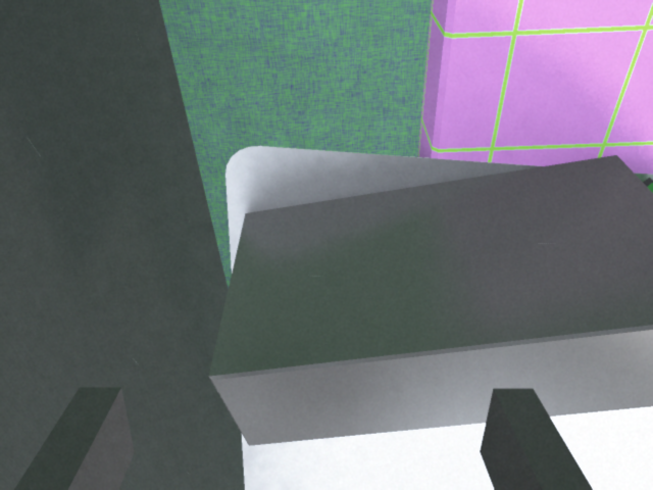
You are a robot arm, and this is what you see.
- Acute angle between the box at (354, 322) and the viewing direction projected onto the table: 79 deg
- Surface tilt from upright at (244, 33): 90 deg
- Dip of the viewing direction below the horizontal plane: 50 deg
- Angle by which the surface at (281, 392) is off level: 0 deg
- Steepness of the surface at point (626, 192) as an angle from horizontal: 90 deg
